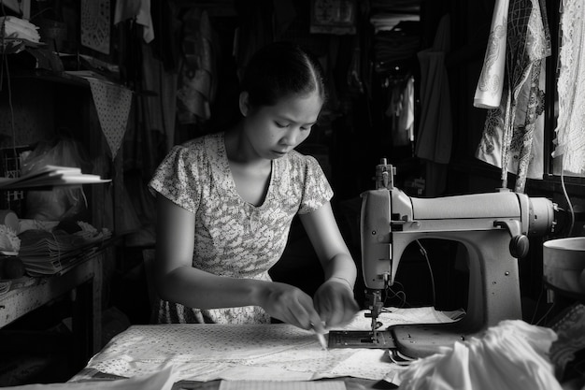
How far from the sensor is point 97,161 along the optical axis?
317 cm

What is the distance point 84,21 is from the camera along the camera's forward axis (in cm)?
346

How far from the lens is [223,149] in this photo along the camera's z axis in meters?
1.86

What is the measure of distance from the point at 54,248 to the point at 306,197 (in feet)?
3.16

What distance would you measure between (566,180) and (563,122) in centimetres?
23

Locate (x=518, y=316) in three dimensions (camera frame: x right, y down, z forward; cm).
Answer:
(54, 29, 147)

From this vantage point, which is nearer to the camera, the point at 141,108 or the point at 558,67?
the point at 558,67

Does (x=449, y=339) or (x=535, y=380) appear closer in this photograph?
(x=535, y=380)

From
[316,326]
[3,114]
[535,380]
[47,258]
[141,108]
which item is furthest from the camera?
[141,108]

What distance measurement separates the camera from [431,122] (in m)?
3.71

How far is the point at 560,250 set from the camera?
115 cm

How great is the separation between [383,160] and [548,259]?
49 centimetres

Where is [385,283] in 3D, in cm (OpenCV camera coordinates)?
(23, 22, 152)

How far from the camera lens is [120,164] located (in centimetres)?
397

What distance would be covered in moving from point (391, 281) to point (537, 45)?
3.09ft

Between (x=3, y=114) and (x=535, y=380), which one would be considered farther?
(x=3, y=114)

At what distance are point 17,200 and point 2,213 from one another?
58cm

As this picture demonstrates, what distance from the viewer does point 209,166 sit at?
1818mm

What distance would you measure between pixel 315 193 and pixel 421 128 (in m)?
1.99

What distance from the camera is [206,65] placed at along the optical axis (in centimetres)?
490

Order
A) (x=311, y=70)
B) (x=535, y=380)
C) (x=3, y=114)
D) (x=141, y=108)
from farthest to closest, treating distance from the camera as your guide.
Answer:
(x=141, y=108), (x=3, y=114), (x=311, y=70), (x=535, y=380)

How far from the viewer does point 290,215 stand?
1.94 metres

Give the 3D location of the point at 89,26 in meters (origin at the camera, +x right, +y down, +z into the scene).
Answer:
(-1.17, -0.97, 3.52)
